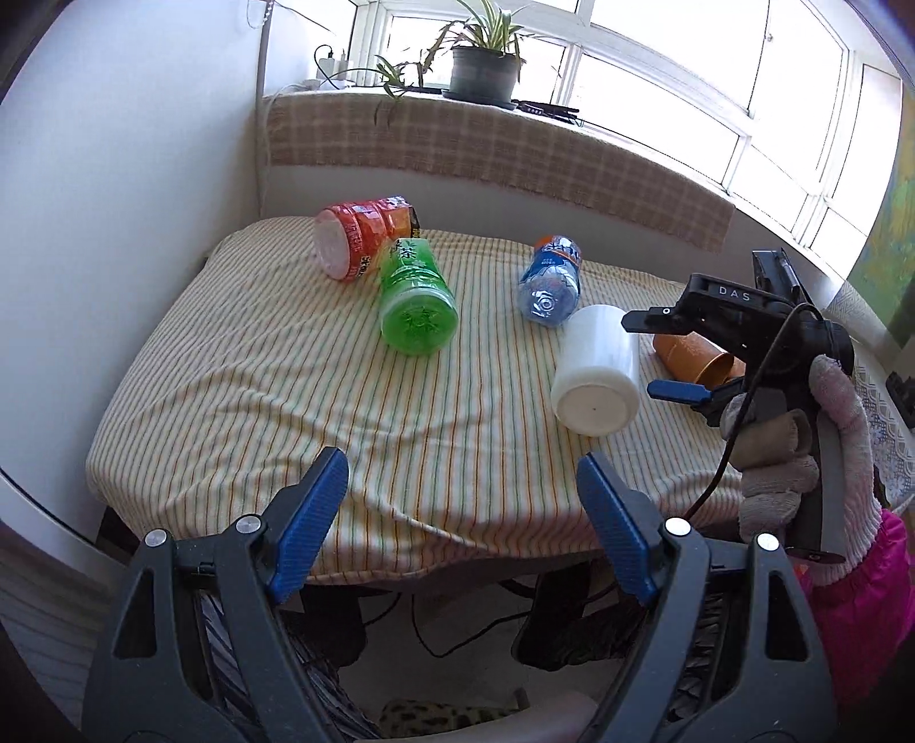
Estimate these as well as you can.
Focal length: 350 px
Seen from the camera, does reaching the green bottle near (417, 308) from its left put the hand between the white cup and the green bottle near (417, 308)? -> no
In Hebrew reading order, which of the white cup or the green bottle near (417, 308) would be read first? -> the white cup
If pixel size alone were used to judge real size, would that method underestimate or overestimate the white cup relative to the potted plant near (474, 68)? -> overestimate
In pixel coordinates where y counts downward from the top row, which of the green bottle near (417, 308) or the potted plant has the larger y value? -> the green bottle
